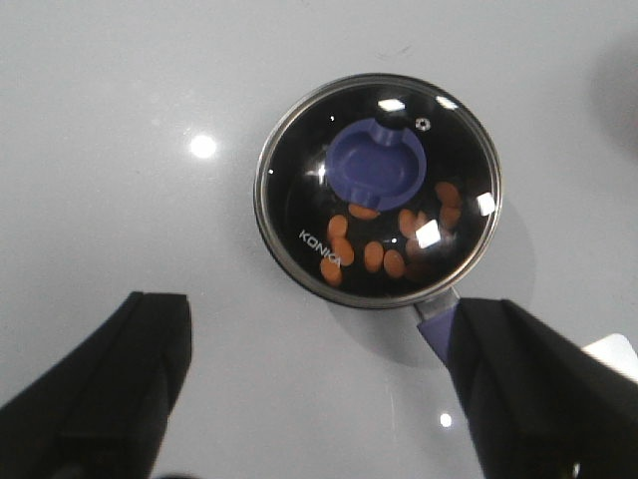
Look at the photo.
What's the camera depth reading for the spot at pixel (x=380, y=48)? About 468 millimetres from the camera.
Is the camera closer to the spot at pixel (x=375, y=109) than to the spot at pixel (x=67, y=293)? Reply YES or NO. YES.
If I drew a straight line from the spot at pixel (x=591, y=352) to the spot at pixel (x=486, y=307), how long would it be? Around 351 millimetres.
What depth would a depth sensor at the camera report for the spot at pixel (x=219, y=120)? 468 millimetres, roughly.
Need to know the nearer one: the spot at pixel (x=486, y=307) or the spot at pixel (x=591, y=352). Going with the spot at pixel (x=486, y=307).
